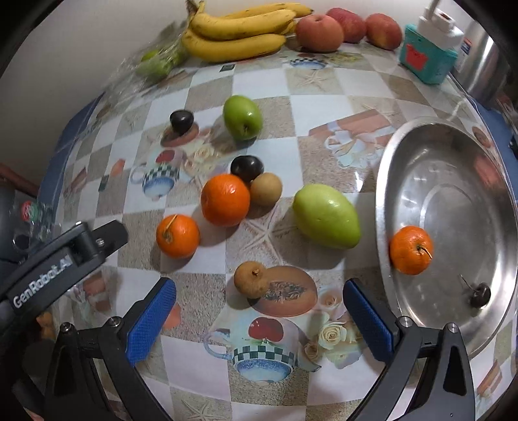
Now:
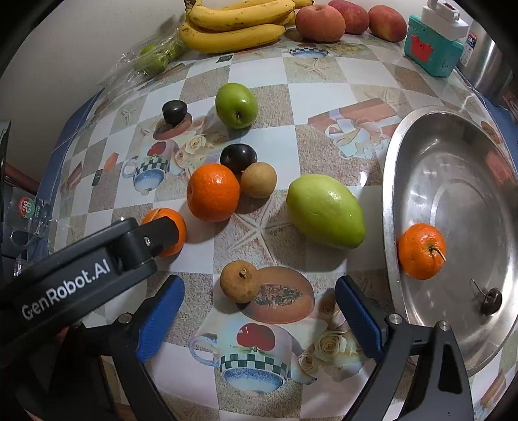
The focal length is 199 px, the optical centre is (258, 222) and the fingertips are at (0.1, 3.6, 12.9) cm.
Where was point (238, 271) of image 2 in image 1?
[251, 270]
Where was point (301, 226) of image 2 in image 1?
[305, 230]
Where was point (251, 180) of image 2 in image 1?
[259, 189]
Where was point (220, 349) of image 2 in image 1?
[233, 342]
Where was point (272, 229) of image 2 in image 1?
[279, 232]
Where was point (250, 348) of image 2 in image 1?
[261, 340]
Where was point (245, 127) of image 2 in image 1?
[252, 138]
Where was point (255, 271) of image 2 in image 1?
[265, 270]
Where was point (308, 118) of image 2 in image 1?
[309, 129]
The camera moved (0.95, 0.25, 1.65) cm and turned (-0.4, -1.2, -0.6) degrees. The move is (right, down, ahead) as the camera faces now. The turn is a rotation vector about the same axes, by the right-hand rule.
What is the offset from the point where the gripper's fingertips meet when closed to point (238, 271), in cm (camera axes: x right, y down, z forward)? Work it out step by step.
Same point in image 1: (251, 270)
Lens distortion: small
Corrected for the turn = (251, 270) rotated by (0.4, 1.2, 0.6) degrees = (255, 268)
Shift in x = 255 − 238 = 17 px
Pixels from centre = 255 − 258 = -3 px
Depth = (focal length × move right − pixels from centre × move ahead) / shift = (199 × 0.95 − (-3) × 1.65) / 17 = (189.05 − (-4.95)) / 17 = 194 / 17 = 11.4 cm
Right of the camera = (x − centre x) × depth / focal length = (238 − 258) × 11.4 / 199 = -1.1 cm
Down from the camera = (y − centre y) × depth / focal length = (271 − 222) × 11.4 / 199 = 2.8 cm
From the fingertips = (right, down, depth) − fingertips = (-1.1, 2.8, 11.4) − (0.1, 3.6, 12.9) = (-1.2, -0.8, -1.5) cm
Between the fingers? maybe
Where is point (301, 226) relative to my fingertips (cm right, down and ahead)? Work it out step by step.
Same point in image 1: (305, 230)
Lens distortion: small
Corrected for the turn = (305, 230) rotated by (0.4, 1.2, 0.6) degrees = (309, 229)
Shift in x = 309 − 301 = 8 px, too small to triangulate
Depth ≈ 11.2 cm
Right of the camera = (x − centre x) × depth / focal length = (301 − 258) × 11.2 / 199 = 2.4 cm
Down from the camera = (y − centre y) × depth / focal length = (226 − 222) × 11.2 / 199 = 0.2 cm
From the fingertips = (right, down, depth) − fingertips = (2.4, 0.2, 11.2) − (0.1, 3.6, 12.9) = (2.3, -3.4, -1.7) cm
Between the fingers? no
